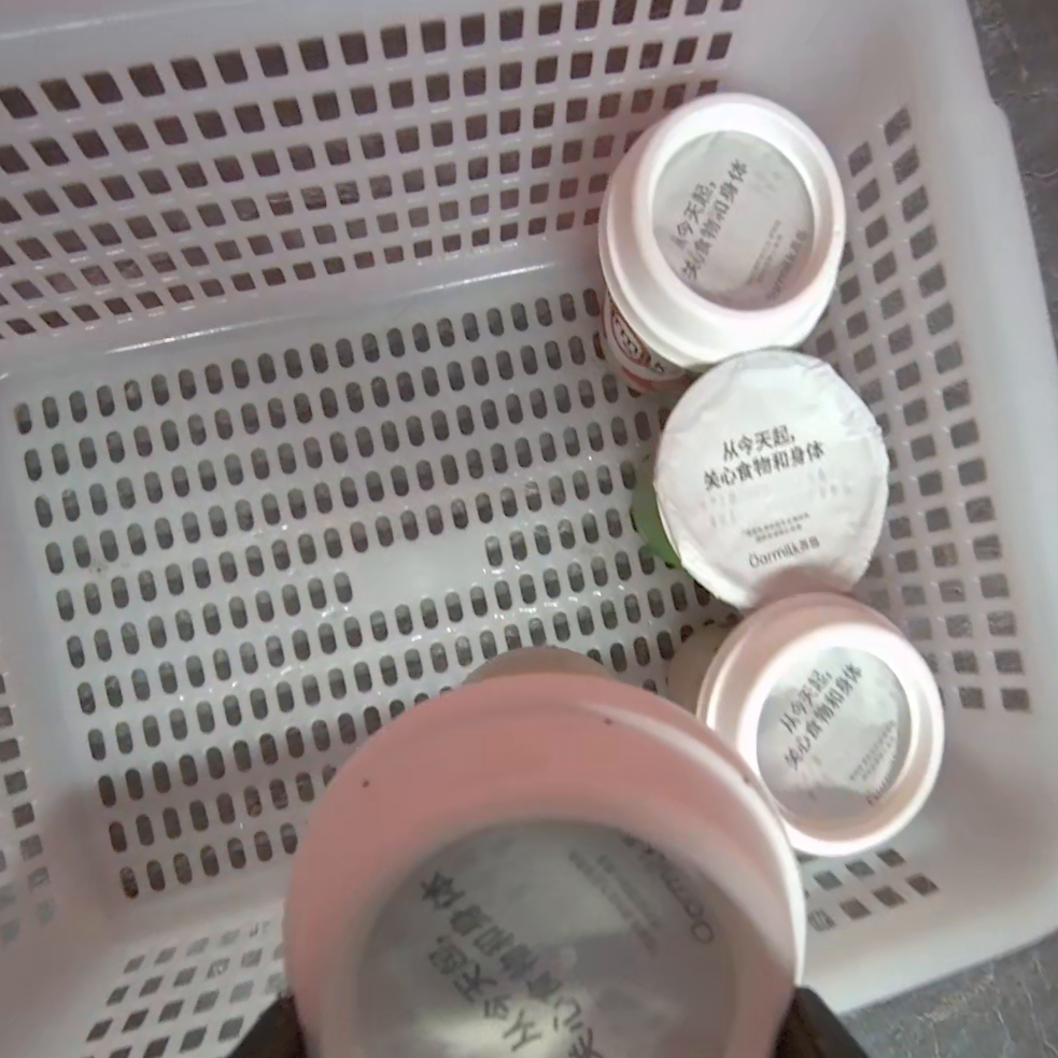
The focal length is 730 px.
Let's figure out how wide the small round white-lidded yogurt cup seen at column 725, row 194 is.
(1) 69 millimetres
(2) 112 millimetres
1
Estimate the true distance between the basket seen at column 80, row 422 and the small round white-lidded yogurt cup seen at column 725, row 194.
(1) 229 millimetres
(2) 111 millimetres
1
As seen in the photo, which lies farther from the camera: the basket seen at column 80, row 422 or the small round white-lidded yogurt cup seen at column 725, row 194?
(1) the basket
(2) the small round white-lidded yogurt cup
1
